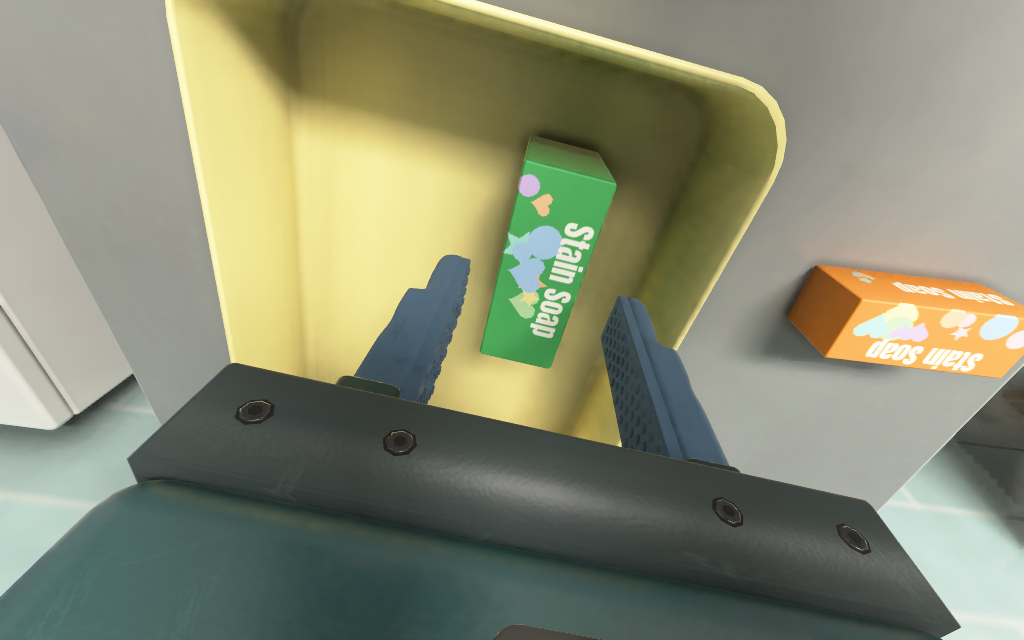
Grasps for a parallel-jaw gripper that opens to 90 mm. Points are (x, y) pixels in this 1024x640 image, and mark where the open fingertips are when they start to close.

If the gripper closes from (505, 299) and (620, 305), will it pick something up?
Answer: No

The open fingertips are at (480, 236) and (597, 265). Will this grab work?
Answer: Yes

